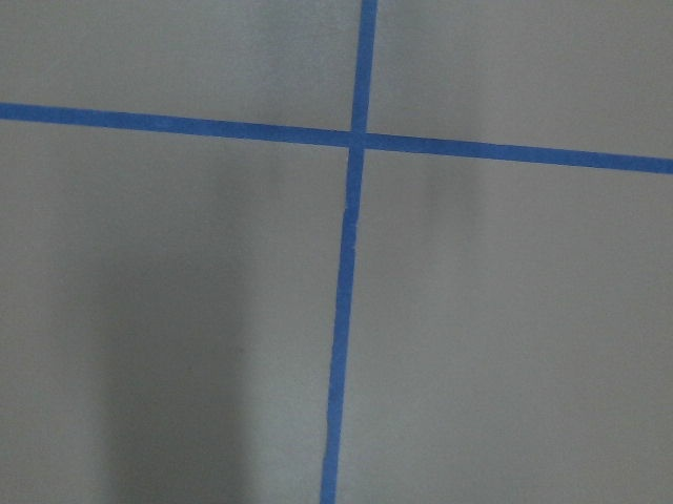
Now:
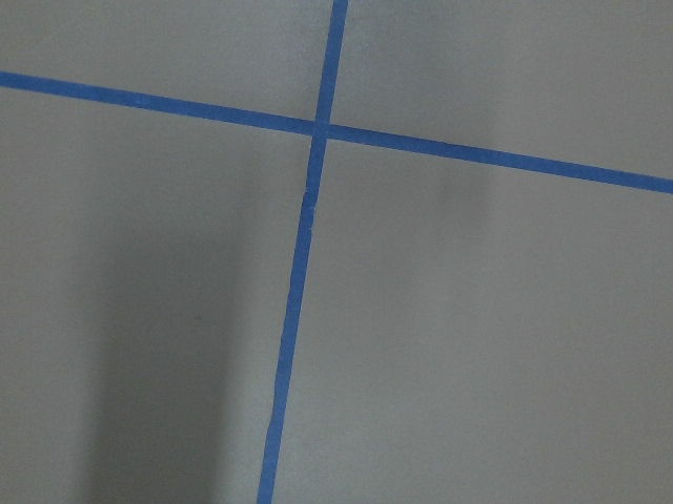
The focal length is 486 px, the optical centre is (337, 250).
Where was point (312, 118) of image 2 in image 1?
[347, 128]
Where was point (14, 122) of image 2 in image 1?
[26, 157]
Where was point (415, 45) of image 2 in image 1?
[451, 40]
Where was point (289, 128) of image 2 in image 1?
[323, 141]
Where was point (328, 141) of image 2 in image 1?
[366, 151]
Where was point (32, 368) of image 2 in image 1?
[72, 418]
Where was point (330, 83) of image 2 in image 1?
[363, 89]
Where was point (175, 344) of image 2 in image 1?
[221, 381]
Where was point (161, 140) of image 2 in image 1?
[187, 164]
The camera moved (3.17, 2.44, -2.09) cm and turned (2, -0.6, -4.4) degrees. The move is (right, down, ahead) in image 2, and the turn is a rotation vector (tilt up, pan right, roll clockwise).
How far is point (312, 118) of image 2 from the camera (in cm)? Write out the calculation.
In image 1: (347, 128)
Lens distortion: small
Corrected for the turn = (347, 128) rotated by (-2, 0.6, 4.4) degrees = (361, 147)
Disparity in x = 361 - 312 = 49 px
Pixels from centre = 361 - 337 = 24 px
Depth = (focal length * move right - pixels from centre * move ahead) / disparity = (486 * 3.17 - 24 * (-2.09)) / 49 = (1540.62 - (-50.16)) / 49 = 1590.78 / 49 = 32.5 cm
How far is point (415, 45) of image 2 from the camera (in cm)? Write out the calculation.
In image 1: (451, 40)
Lens distortion: small
Corrected for the turn = (451, 40) rotated by (-2, 0.6, 4.4) degrees = (470, 69)
Disparity in x = 470 - 415 = 55 px
Pixels from centre = 470 - 337 = 133 px
Depth = (focal length * move right - pixels from centre * move ahead) / disparity = (486 * 3.17 - 133 * (-2.09)) / 55 = (1540.62 - (-277.97)) / 55 = 1818.59 / 55 = 33.1 cm
